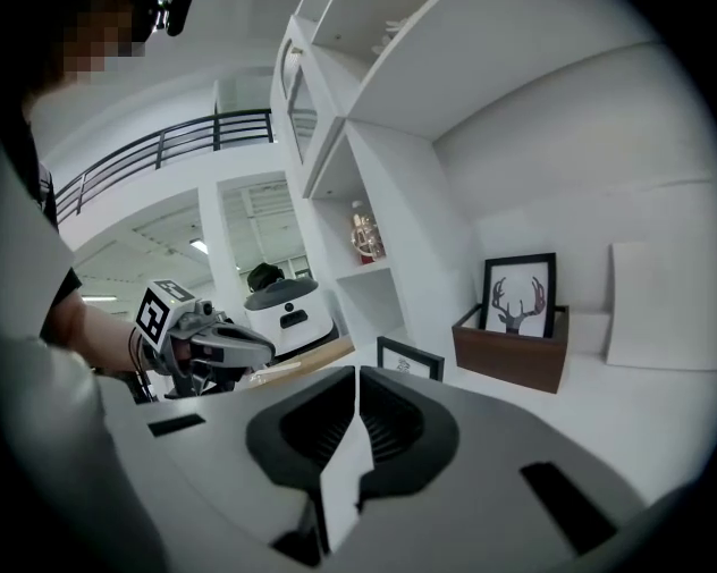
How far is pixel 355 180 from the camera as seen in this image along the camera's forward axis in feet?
1.402

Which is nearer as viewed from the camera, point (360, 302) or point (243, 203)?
point (360, 302)

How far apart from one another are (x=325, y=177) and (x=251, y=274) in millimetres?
1103

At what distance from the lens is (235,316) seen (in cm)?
140.3

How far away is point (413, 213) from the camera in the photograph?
0.272 m

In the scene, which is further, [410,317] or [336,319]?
[336,319]

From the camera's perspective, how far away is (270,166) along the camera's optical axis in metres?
1.617

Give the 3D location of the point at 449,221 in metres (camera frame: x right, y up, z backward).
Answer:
(0.190, 0.135, -0.321)

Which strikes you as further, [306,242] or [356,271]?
[306,242]

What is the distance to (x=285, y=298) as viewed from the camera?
3.201ft

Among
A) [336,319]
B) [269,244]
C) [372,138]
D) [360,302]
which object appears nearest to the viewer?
[372,138]

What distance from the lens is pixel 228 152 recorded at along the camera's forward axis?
1.373m

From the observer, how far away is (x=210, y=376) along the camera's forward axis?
0.174 metres

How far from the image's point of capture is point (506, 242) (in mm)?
288

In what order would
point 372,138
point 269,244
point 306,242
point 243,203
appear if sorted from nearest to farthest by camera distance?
point 372,138 < point 306,242 < point 243,203 < point 269,244

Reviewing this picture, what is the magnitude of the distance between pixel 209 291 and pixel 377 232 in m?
4.959

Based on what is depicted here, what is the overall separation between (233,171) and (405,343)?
2276 mm

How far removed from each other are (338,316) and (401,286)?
1.062 meters

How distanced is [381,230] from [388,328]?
397mm

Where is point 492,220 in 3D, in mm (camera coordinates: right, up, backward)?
(286, 140, -298)

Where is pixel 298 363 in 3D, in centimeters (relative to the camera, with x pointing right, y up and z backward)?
(-27.5, -35.7, -73.5)

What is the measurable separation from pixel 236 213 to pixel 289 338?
8.750 feet

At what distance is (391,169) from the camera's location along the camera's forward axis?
25.4 cm
